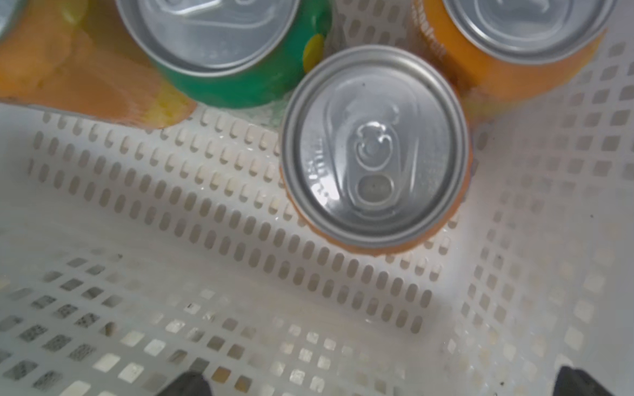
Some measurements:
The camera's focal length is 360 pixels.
As seen in the photo, which lies farther from the camera: the spot at (143, 366) or the spot at (248, 101)?
A: the spot at (143, 366)
B: the spot at (248, 101)
Answer: A
As seen in the photo, which lies farther from the camera: the spot at (133, 203) or the spot at (42, 354)?
A: the spot at (133, 203)
B: the spot at (42, 354)
Answer: A
As seen in the photo, which lies farther from the camera: the spot at (266, 395) or the spot at (209, 168)?
A: the spot at (266, 395)
B: the spot at (209, 168)
Answer: B
Distance, the spot at (181, 36) to the spot at (143, 366)?
A: 0.044 m
B: 0.074 m
C: 0.026 m
D: 0.125 m
Answer: D
